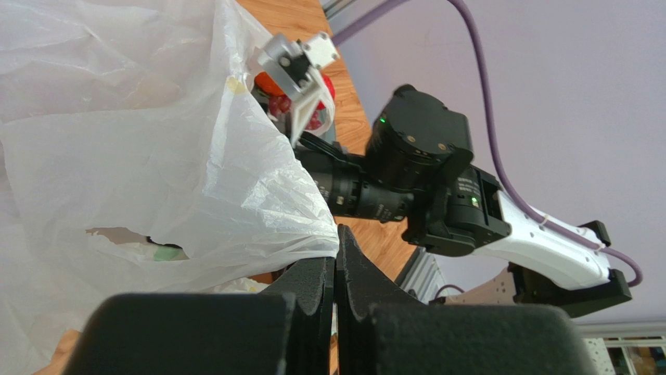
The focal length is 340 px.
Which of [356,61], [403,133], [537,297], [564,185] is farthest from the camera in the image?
[356,61]

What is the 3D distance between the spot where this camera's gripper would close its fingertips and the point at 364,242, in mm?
583

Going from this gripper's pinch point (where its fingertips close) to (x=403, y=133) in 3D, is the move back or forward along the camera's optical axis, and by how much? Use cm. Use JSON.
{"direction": "forward", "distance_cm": 7.0}

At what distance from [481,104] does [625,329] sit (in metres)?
0.632

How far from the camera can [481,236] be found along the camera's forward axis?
29.0 centimetres

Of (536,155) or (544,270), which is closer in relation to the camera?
(544,270)

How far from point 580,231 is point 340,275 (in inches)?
15.43

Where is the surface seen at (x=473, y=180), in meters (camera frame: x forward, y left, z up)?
(0.303, -0.122, 0.009)

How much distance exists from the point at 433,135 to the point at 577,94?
2.246ft

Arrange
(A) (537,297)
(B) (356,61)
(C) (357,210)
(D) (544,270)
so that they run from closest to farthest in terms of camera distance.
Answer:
(C) (357,210)
(D) (544,270)
(A) (537,297)
(B) (356,61)

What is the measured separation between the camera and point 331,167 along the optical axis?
0.890 ft

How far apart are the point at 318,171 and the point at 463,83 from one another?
2.231ft

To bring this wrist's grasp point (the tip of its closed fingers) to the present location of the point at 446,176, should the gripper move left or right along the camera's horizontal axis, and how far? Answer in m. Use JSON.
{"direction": "right", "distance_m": 0.083}

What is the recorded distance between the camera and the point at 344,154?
0.280 metres

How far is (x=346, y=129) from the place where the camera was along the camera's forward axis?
79.9 cm

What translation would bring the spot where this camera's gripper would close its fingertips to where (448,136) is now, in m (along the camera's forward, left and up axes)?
(0.081, -0.076, 0.056)

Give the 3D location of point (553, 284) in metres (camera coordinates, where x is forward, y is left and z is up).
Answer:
(0.415, -0.267, -0.115)

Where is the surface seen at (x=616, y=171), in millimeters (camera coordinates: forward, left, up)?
(719, -599, 43)

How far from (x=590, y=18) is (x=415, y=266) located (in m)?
0.661

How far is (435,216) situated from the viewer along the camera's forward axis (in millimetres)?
275

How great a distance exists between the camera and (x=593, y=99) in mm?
704

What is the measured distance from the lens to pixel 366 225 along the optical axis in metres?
0.746

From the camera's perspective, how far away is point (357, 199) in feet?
0.904

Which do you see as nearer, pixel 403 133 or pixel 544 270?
pixel 403 133

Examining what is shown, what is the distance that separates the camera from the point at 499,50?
761 mm

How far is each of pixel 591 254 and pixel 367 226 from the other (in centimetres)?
43.7

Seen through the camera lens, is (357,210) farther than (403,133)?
Yes
